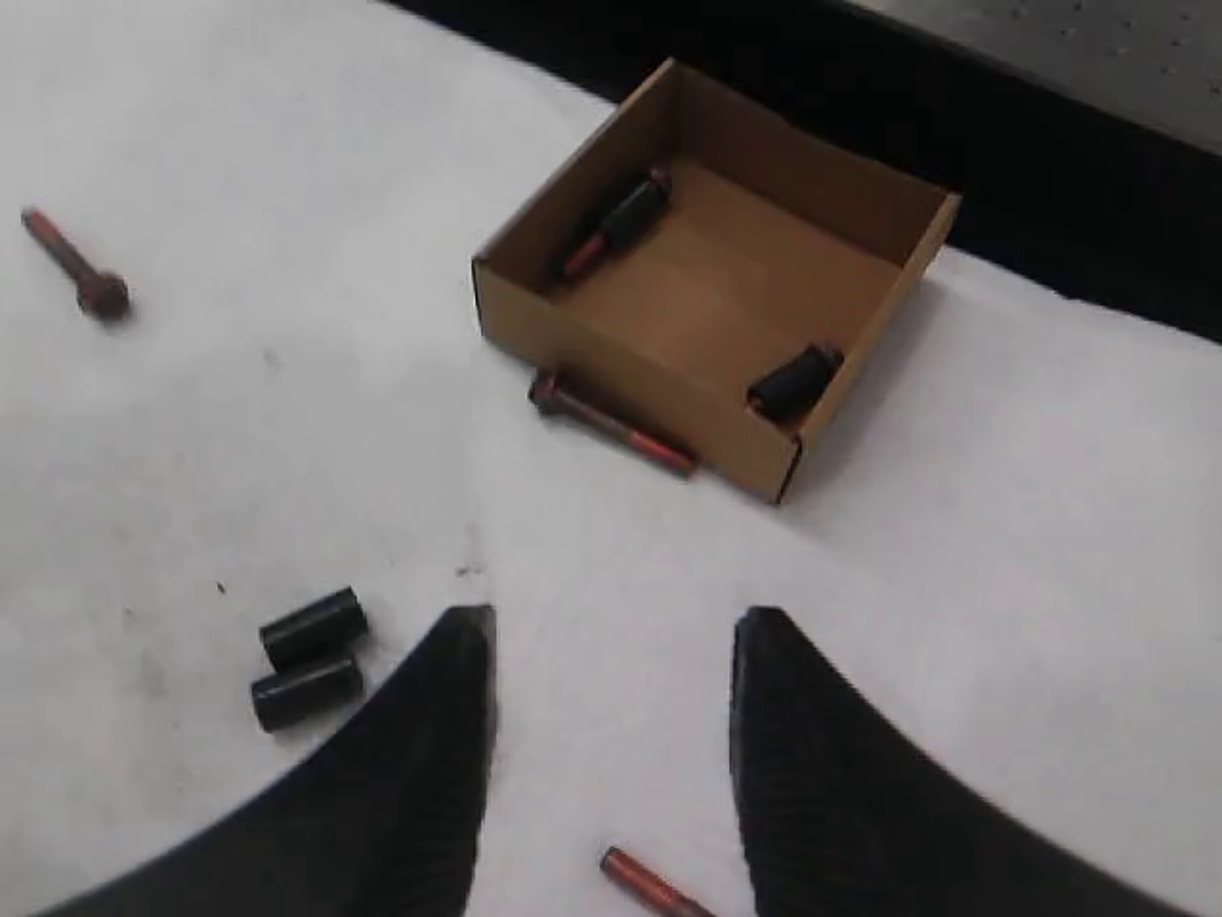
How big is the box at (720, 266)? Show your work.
Real span: about 15.1 cm
Endpoints: (557, 172), (869, 353)
Apparent span = sqrt((869 - 557)^2 + (353 - 172)^2) = 361 px
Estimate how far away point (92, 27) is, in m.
0.494
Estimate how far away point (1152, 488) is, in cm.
39.4
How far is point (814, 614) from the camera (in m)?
0.356
